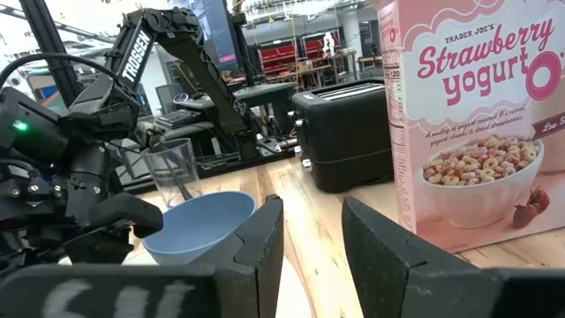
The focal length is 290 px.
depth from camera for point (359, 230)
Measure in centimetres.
roughly 9.2cm

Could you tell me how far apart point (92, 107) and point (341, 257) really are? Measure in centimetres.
roughly 35.0cm

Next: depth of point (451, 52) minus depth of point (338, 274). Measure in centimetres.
roughly -7.7cm

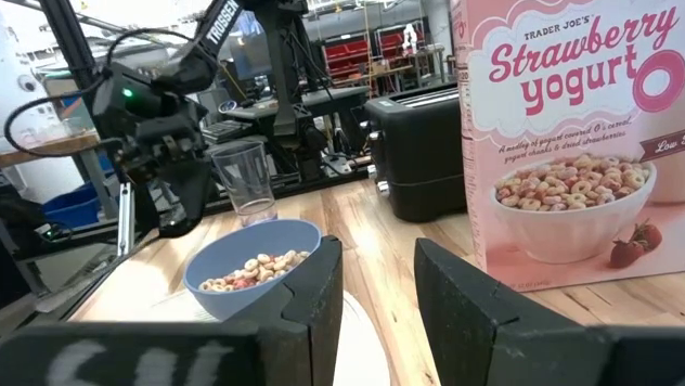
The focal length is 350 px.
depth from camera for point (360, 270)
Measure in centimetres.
roughly 43.5cm

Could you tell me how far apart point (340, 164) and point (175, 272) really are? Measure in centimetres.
roughly 38.8cm

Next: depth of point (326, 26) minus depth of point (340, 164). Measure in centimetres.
roughly 306.6cm

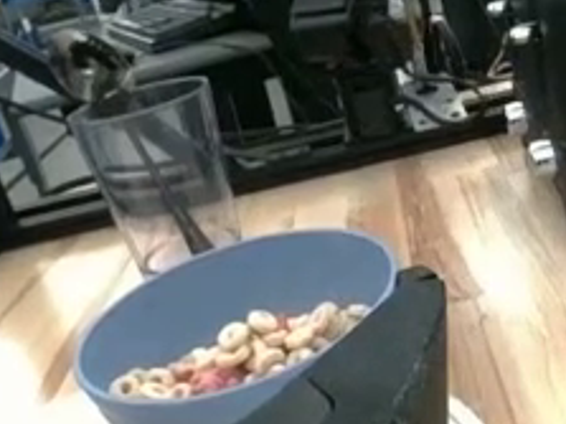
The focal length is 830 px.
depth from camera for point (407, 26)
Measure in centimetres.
roughly 74.4cm

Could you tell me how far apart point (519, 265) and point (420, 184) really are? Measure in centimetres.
roughly 18.5cm

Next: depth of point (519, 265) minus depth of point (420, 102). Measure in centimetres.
roughly -25.1cm

